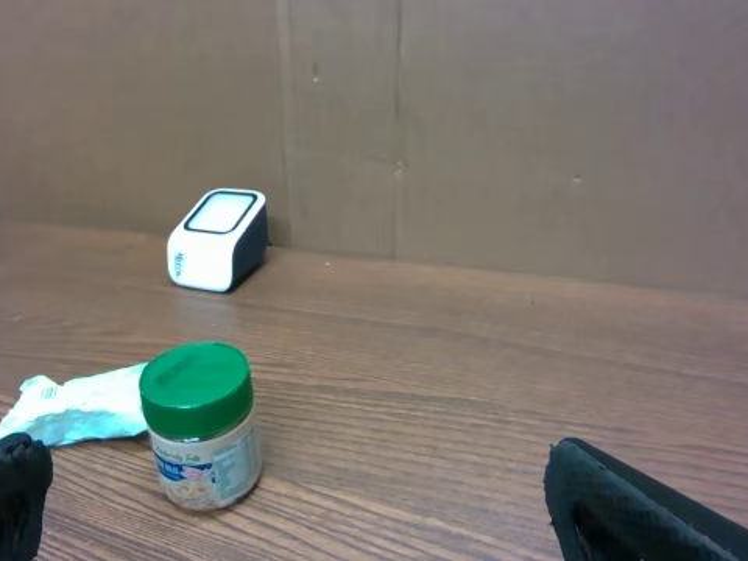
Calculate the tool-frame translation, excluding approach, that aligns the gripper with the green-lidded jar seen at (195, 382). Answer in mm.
Left: 66 millimeters, down: 106 millimeters.

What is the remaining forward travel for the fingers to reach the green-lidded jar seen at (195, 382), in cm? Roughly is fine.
17 centimeters.

